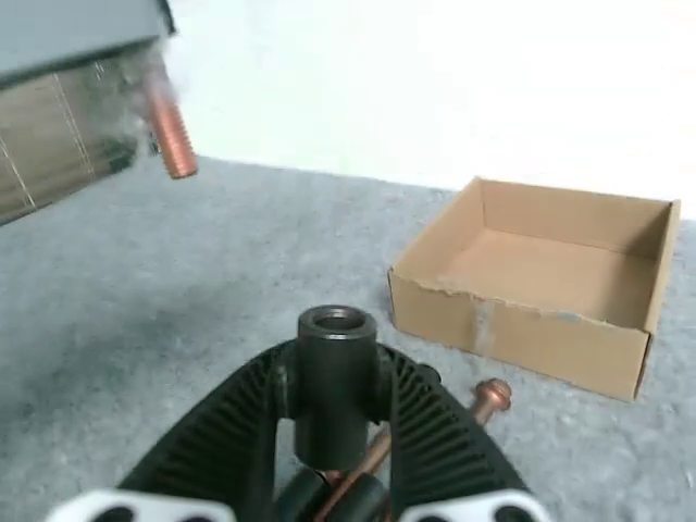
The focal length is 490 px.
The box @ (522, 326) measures 6.0 in across.
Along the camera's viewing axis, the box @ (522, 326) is 10.9 in out.
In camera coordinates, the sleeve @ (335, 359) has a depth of 4.3 in.
